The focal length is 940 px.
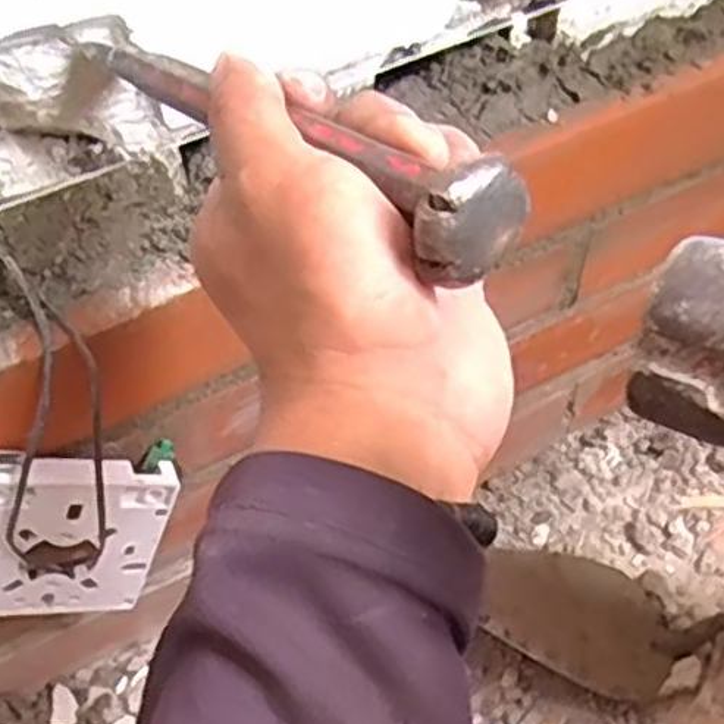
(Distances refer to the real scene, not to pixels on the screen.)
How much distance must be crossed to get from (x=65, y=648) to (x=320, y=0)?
377mm

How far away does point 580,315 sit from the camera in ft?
1.809

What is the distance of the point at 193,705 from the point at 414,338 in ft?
0.290

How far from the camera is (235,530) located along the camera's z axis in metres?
0.189

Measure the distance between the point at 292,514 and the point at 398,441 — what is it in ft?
0.101

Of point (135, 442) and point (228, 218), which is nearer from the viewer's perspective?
point (228, 218)

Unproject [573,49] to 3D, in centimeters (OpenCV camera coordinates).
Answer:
(10.0, -14.8, 44.2)

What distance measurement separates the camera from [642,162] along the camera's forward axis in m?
0.468

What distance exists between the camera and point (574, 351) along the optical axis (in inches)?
23.21

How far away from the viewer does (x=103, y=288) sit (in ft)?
1.265

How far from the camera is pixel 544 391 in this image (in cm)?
60.2

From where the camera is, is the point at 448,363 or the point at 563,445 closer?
the point at 448,363

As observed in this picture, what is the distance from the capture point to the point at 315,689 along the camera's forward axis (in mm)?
178

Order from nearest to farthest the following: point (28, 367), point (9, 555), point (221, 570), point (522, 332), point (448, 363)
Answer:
point (221, 570)
point (448, 363)
point (28, 367)
point (9, 555)
point (522, 332)

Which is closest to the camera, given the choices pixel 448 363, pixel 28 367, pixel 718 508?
pixel 448 363

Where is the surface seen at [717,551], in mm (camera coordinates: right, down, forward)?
(223, 119, 587)

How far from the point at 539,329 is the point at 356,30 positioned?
0.226 metres

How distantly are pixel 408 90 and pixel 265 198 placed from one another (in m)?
0.237

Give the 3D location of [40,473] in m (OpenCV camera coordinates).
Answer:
(-0.135, 0.047, 0.393)

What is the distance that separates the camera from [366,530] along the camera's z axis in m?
0.188

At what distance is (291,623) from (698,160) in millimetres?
396

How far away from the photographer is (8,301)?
38.1 centimetres

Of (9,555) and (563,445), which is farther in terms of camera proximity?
(563,445)
